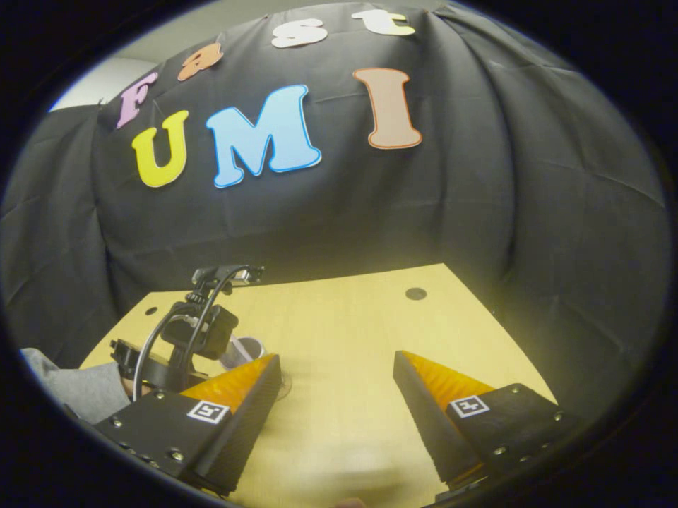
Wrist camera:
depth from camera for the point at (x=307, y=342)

448 mm

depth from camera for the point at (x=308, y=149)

558 mm

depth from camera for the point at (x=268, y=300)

631 mm

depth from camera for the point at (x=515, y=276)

557 mm

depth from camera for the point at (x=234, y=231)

673 mm

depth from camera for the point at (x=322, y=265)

704 mm

